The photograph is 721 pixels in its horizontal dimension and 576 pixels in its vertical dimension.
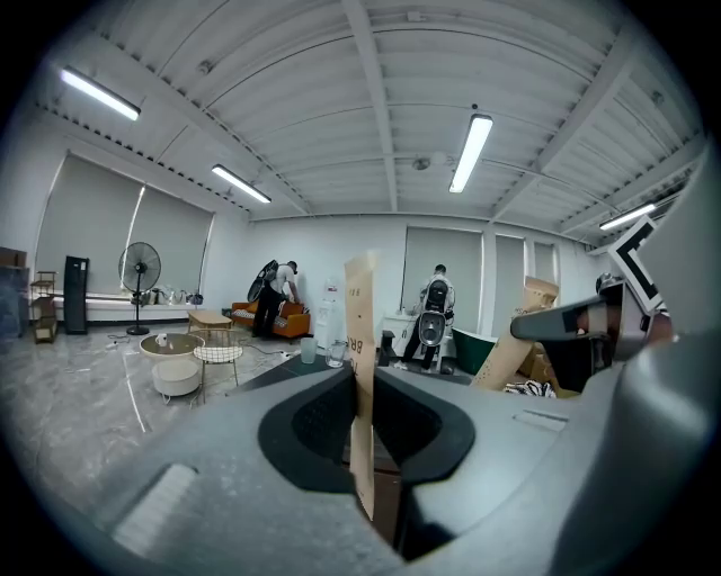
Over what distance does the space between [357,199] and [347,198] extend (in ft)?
0.675

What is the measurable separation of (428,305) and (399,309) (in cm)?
102.5

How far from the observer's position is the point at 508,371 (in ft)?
0.456

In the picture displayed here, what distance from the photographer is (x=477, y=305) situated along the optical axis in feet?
9.556

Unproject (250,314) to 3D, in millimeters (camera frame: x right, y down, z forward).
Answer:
(-2277, 602, 3233)

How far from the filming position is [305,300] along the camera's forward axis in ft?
11.809

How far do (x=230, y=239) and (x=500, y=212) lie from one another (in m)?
5.982

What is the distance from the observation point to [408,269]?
3271mm

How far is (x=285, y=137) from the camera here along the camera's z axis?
166.9 cm

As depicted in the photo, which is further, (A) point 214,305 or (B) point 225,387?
(A) point 214,305

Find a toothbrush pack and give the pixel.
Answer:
(361, 326)

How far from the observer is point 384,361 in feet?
2.208

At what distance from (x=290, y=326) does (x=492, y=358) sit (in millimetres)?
3157

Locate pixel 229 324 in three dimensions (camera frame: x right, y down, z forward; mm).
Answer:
(-1916, 574, 2145)

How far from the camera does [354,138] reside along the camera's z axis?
1.694 metres

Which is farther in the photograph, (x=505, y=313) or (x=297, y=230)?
(x=297, y=230)

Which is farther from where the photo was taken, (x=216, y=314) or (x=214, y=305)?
(x=214, y=305)

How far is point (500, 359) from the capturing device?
0.491 ft
